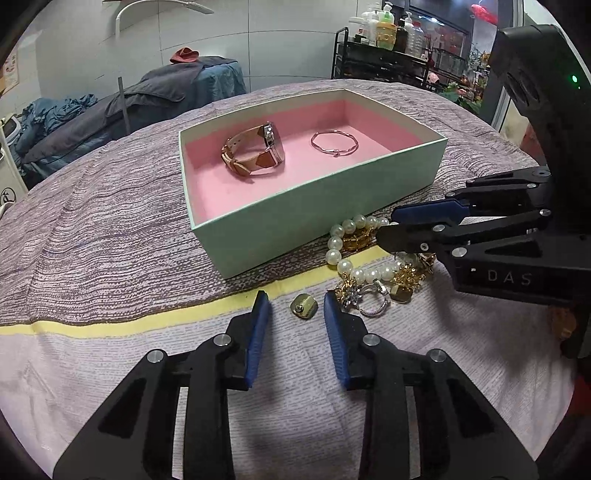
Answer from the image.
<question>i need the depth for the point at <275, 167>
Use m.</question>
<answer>about 0.209 meters</answer>
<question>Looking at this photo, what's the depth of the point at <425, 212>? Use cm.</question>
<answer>about 13.3 centimeters</answer>
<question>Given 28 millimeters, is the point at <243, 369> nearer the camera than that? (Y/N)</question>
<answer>N</answer>
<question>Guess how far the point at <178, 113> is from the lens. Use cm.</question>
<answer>about 65.0 centimeters</answer>
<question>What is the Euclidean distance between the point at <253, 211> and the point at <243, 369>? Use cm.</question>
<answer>about 7.1 centimeters</answer>
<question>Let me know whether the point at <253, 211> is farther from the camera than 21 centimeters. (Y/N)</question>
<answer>N</answer>
